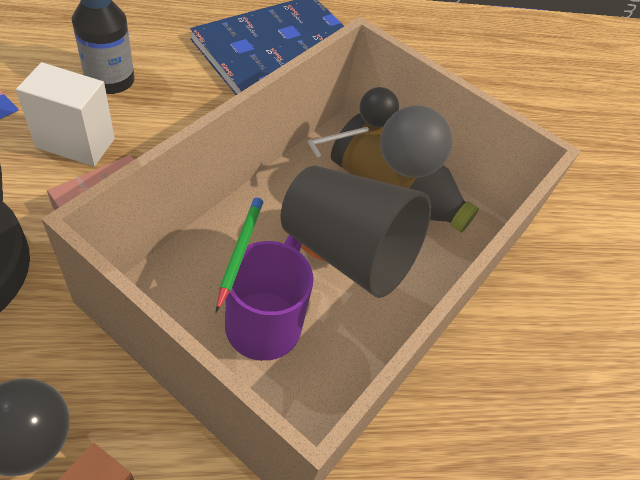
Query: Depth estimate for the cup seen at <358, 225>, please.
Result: 17.0 inches
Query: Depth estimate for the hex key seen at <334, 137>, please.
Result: 23.6 inches
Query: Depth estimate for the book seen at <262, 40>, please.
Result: 29.4 inches
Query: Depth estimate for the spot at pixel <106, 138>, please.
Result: 24.5 inches
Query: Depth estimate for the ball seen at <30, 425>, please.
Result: 15.9 inches
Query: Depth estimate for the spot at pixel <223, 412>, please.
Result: 16.5 inches
